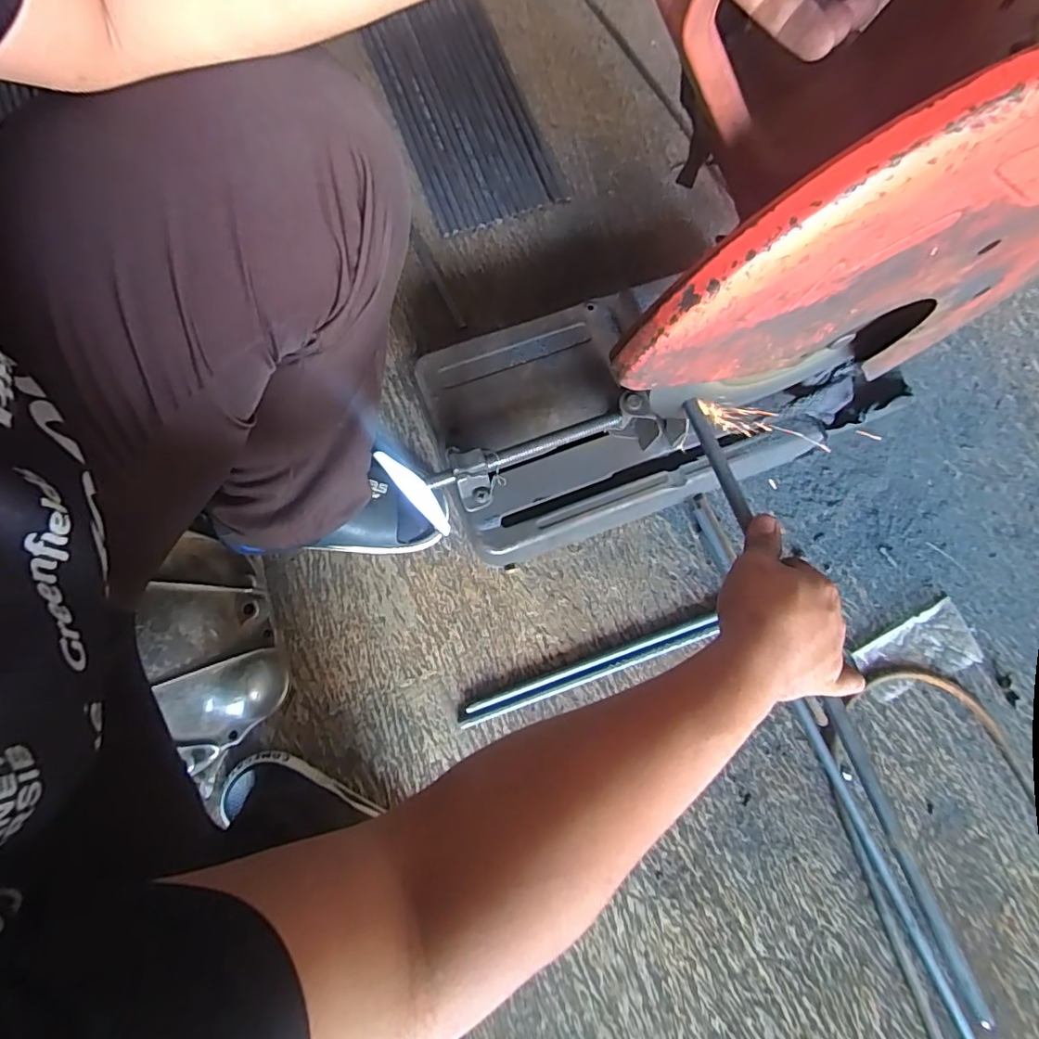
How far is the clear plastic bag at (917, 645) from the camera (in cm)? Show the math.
Opposite edges: (875, 695), (975, 638)
Real span ≈ 13.6 cm
Span in pixels = √((975 - 875)² + (695 - 638)²) = 115 px
Focal length ≈ 550 px
Distance = focal length × real span / span in pixels = 550 × 13.6 / 115 = 65.0 cm
